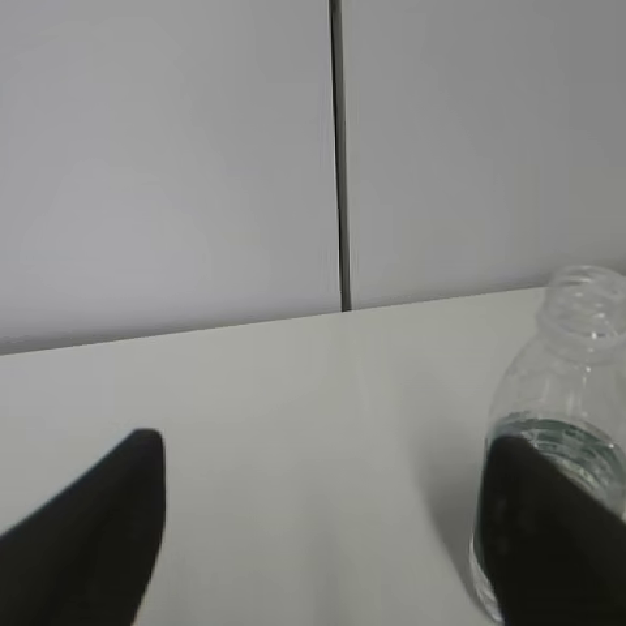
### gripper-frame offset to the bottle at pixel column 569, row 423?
9.3 cm right, 6.2 cm down, 11.1 cm forward

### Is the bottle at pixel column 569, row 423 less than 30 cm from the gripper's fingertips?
Yes

